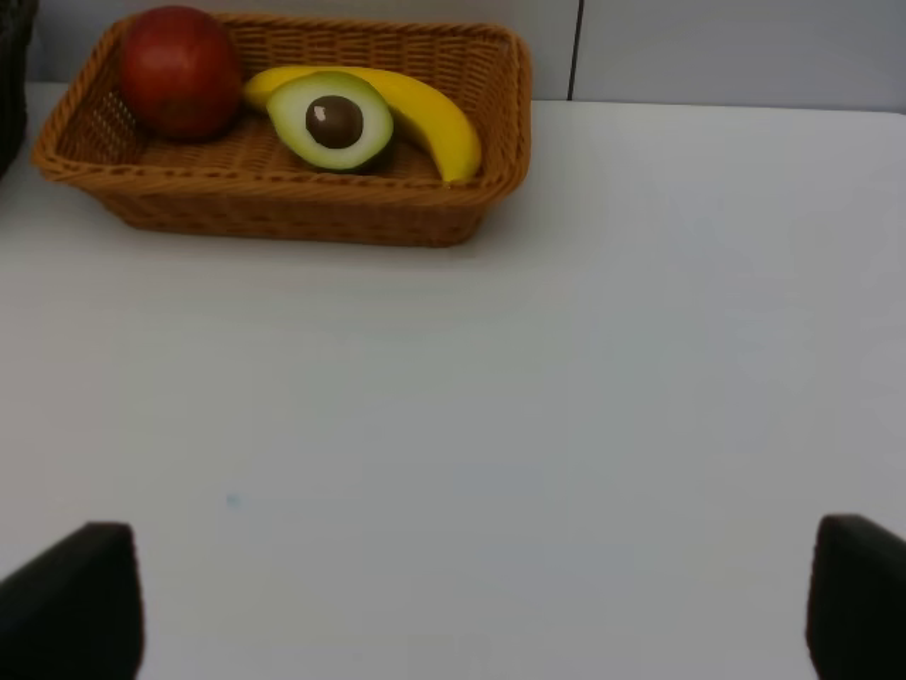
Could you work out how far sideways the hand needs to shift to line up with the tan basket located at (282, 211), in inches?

4.1 inches left

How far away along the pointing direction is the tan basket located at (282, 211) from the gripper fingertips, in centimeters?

41.1 centimeters

